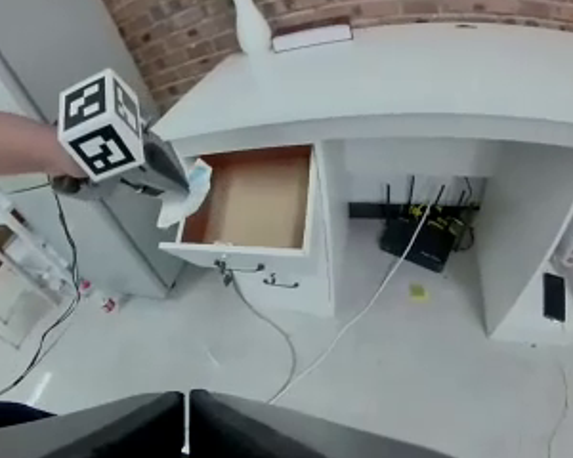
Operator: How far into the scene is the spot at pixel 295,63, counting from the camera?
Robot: 76.1 cm
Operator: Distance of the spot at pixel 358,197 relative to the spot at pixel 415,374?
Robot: 75.6 cm
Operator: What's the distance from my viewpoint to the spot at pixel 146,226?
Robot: 111.8 cm
